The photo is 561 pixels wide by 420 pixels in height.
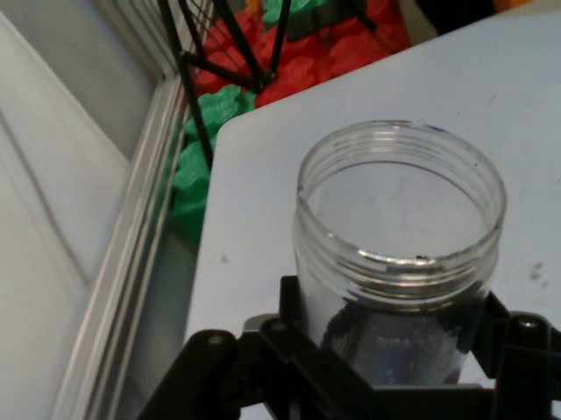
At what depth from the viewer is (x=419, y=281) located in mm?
141

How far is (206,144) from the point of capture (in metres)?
0.844

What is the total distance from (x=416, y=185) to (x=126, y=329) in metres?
0.583

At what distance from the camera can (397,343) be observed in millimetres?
151

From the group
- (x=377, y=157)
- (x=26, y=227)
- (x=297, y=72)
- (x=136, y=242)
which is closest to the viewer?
(x=377, y=157)

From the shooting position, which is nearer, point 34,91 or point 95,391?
point 95,391

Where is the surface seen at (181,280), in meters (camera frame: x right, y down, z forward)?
(-0.190, 0.134, 1.013)

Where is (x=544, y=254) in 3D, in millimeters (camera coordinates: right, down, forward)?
(232, 39, 471)

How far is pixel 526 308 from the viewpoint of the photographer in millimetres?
446

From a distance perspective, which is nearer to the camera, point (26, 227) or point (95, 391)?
point (95, 391)

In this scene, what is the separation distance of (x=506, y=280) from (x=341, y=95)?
0.380 meters

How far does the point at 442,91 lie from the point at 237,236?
31.3 centimetres

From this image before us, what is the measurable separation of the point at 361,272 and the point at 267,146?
62.1 cm

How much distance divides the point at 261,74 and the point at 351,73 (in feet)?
0.756

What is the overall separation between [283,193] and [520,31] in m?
0.363

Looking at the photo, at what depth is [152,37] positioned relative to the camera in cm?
105.3

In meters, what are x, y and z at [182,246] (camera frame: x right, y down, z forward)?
(-0.195, 0.072, 1.062)

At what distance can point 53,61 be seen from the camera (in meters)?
0.822

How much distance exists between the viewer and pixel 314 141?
71.6cm

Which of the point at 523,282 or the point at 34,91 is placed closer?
the point at 523,282

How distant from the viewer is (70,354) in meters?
0.644

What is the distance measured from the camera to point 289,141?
2.428 feet

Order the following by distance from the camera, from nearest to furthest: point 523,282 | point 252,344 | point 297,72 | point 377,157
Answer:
point 252,344, point 377,157, point 523,282, point 297,72
